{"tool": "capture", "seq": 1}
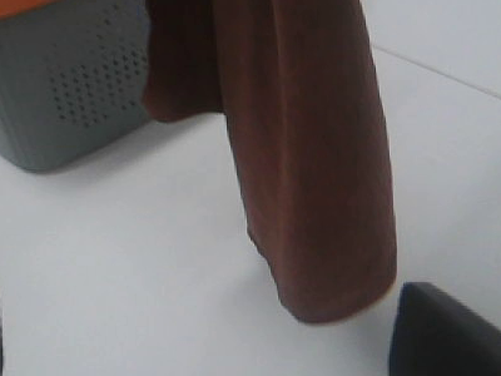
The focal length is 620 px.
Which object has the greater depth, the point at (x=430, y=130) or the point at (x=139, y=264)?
the point at (x=430, y=130)
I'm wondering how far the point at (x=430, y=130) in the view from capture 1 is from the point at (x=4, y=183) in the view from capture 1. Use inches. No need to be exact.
14in
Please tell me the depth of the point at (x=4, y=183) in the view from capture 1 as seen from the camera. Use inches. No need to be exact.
19in
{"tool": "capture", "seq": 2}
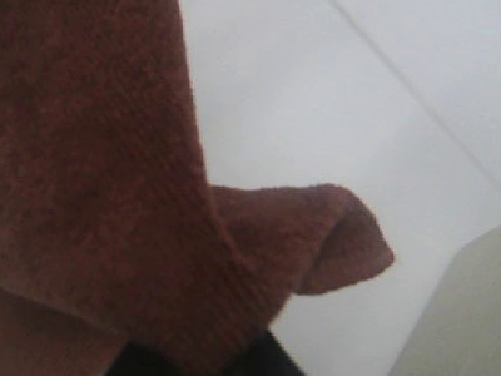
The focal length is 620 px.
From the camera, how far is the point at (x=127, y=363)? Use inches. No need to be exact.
3in
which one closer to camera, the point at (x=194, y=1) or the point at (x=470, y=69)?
the point at (x=194, y=1)
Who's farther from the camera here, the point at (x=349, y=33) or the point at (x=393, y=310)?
the point at (x=349, y=33)
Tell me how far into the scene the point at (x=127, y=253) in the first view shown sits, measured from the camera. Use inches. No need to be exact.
18in
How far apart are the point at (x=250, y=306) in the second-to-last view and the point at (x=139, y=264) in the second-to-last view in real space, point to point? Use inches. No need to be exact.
3in
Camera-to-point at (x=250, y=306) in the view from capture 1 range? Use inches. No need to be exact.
17in
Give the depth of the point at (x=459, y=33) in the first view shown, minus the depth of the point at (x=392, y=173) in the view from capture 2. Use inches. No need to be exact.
6in
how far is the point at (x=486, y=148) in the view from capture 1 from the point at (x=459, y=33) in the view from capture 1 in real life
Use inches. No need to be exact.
6in
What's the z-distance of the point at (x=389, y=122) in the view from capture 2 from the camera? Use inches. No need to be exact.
18in
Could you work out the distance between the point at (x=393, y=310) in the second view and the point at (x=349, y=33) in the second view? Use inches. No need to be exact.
8in
